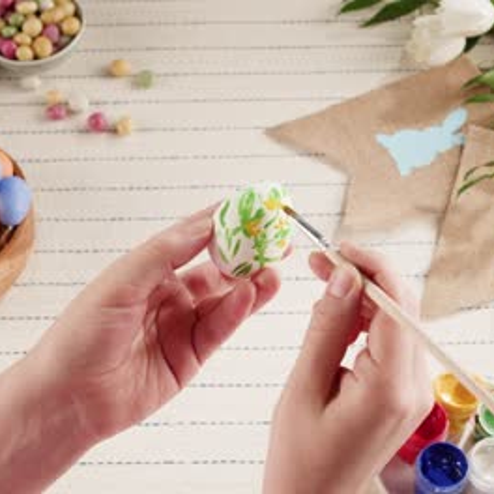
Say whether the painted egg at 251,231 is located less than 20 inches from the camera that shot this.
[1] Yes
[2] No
2
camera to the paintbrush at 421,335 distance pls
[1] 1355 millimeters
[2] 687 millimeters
2
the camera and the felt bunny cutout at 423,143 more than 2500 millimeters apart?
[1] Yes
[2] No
2
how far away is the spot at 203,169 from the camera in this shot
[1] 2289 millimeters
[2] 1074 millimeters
2
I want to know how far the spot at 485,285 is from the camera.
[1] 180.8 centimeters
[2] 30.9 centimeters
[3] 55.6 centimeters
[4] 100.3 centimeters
4
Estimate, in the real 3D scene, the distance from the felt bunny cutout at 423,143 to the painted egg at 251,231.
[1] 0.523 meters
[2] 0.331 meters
2
